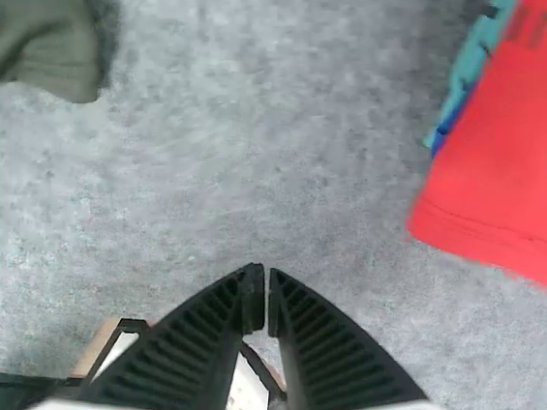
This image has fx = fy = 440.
camera-to-point at (316, 251) minus camera-to-red shirt located at (518, 137)? Reply in plain English.
Roughly 7.8 centimeters farther from the camera.
camera-to-point at (160, 107) minus camera-to-point at (545, 192)? Reply in plain English.
Roughly 4.5 centimeters farther from the camera.
camera-to-point at (186, 257) minus camera-to-point at (110, 33)? Reply in plain English.
Roughly 4.6 centimeters farther from the camera.
Range to the point at (387, 319)? Reply in plain English.
Depth: 24.6 centimeters.
What distance separates the point at (279, 96) from the camera? Reply in plain English.
About 19.7 centimeters.
How far are the red shirt located at (518, 137) and the point at (316, 251) from each other? Reply in plain English.
About 11.2 centimeters.
